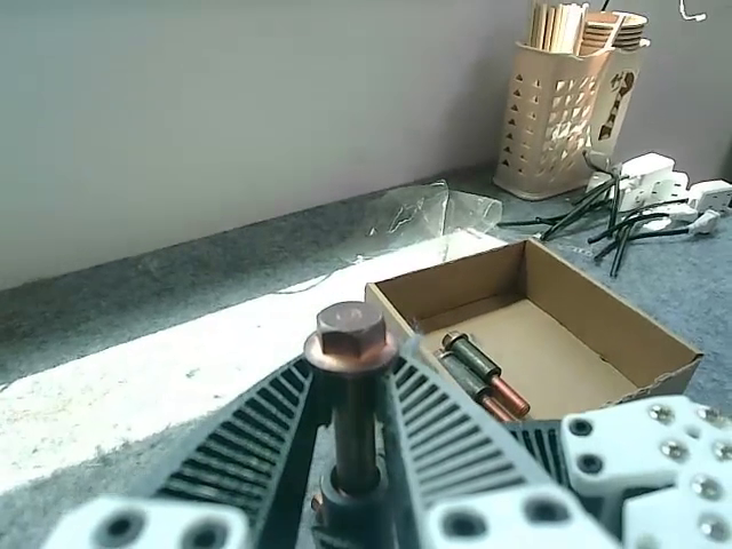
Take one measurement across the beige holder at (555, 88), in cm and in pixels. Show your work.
Real size ≈ 14.2 cm
Opposite edges: (556, 193), (578, 58)
Size in the image = √((578 − 556)² + (193 − 58)²) = 137 px
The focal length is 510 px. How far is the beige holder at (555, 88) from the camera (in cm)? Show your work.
Depth = focal length × real size / size in the image = 510 × 14.2 / 137 = 52.9 cm
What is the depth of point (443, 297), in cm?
39.6
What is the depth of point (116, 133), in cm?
42.1
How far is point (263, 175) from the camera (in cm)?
51.1
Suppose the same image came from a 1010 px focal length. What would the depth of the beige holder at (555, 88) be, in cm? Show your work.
Depth = focal length × real size / size in the image = 1010 × 14.2 / 137 = 104.7 cm
